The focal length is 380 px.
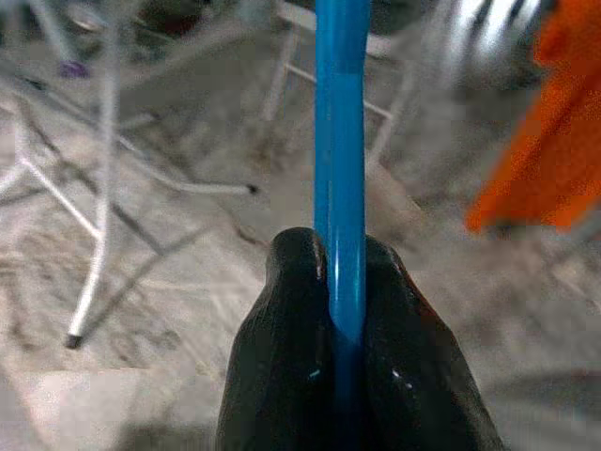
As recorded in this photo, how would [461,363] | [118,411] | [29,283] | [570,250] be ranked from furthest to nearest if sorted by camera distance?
[570,250], [29,283], [118,411], [461,363]

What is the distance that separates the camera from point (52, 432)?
72.6 centimetres

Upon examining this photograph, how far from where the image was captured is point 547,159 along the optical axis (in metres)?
0.875

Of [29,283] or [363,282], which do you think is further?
[29,283]

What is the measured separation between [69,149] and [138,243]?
1.415 ft

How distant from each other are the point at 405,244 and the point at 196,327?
0.566 metres

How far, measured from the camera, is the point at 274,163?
1.117 metres

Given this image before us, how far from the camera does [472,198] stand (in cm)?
113.6

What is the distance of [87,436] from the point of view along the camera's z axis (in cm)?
72.7

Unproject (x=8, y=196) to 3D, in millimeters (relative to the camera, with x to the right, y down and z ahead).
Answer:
(-808, -78, 1035)

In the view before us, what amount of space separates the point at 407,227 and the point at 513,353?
395 mm

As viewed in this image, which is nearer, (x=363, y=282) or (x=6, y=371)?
(x=363, y=282)

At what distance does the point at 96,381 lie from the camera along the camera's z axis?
77.4cm

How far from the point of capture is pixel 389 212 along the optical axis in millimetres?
1081

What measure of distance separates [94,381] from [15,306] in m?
0.274

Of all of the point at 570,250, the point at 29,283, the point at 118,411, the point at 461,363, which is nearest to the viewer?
the point at 461,363

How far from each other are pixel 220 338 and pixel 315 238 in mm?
814

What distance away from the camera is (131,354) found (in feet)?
2.638

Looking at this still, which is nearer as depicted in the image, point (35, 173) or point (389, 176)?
point (35, 173)

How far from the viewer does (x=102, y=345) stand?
813 mm

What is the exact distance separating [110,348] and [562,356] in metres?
1.019

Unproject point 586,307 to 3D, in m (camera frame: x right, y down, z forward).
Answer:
(0.713, 0.208, 0.961)

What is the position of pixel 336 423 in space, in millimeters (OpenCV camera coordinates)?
(5, 32, 61)
